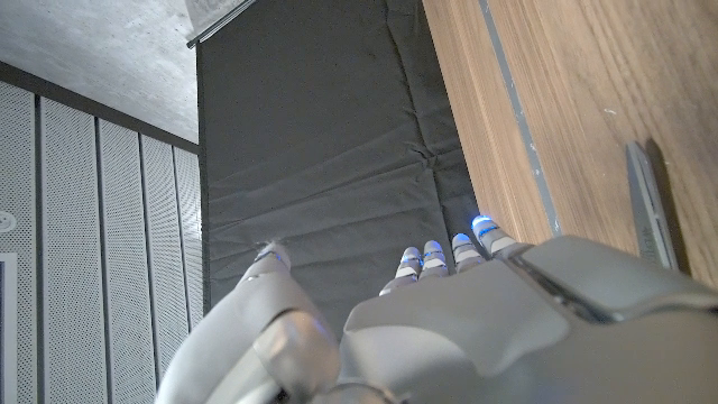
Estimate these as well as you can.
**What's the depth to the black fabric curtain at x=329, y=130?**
75.7 cm

